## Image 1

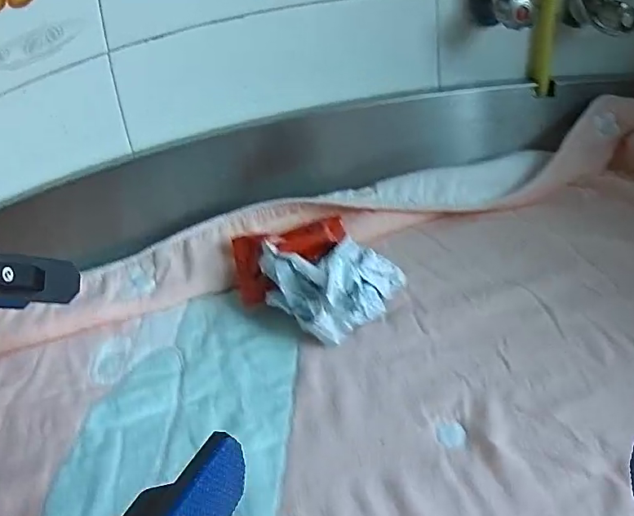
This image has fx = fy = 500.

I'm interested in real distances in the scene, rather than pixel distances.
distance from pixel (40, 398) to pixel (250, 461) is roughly 0.214 m
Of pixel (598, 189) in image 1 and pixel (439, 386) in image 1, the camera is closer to pixel (439, 386) in image 1.
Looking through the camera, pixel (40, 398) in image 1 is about 0.375 m away.
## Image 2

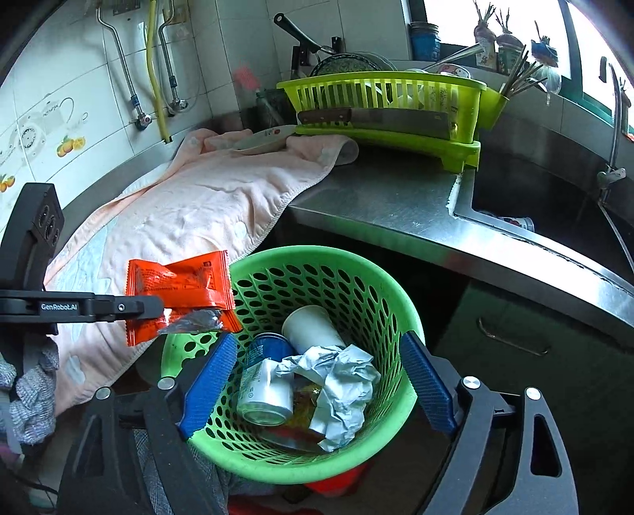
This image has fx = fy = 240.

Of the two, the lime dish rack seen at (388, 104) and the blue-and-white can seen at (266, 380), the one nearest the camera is the blue-and-white can.
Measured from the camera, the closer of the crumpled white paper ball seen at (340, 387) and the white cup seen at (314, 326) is the crumpled white paper ball.
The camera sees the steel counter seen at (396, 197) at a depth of 0.318 m.
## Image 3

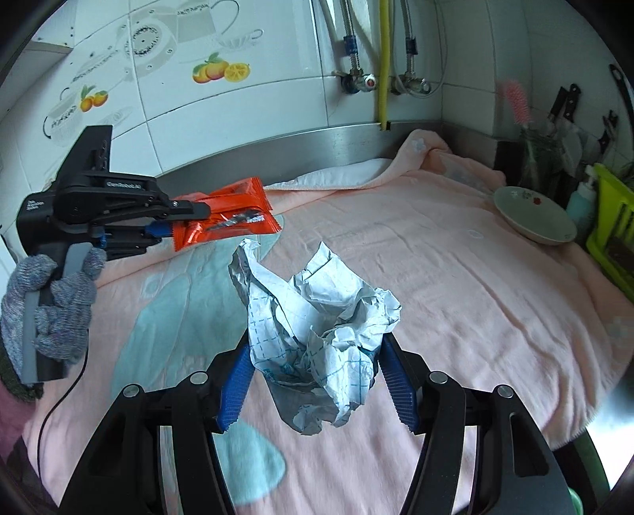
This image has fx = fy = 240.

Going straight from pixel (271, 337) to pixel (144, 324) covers 0.248 m.
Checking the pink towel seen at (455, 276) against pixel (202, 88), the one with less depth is the pink towel seen at (455, 276).
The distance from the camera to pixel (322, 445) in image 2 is 0.196 m.
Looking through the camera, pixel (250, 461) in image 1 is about 0.298 m away.
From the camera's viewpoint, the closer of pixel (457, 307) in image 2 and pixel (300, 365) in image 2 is pixel (300, 365) in image 2.
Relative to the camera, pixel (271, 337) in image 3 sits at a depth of 0.103 m.
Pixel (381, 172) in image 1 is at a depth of 0.512 m.
